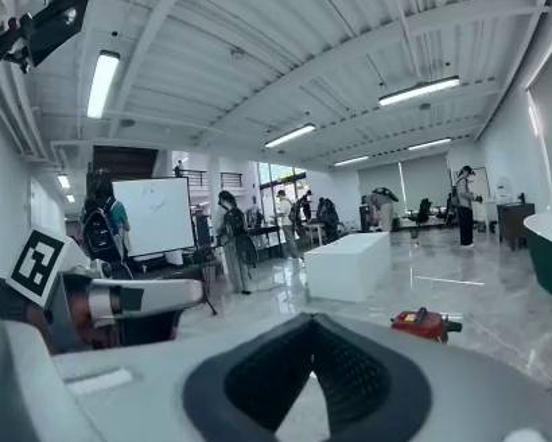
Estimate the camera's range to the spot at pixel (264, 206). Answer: Approx. 5.501 m
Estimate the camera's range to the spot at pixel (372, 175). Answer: Approx. 4.775 m
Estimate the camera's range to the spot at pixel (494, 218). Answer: Approx. 3.230 m
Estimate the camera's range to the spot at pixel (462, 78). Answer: Approx. 1.935 m
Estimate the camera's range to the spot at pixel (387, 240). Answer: Approx. 2.831 m
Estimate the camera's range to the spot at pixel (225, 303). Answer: Approx. 2.673 m
